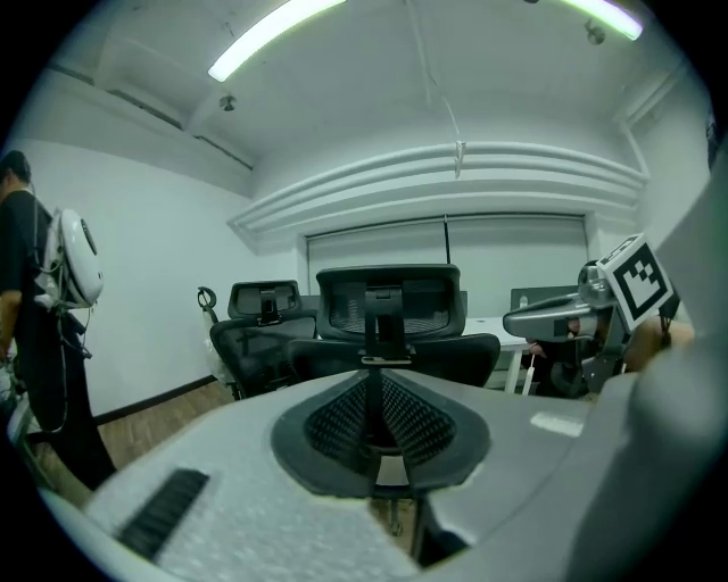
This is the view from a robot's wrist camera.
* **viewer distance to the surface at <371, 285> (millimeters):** 277
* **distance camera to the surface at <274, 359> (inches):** 28
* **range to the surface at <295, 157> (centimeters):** 192
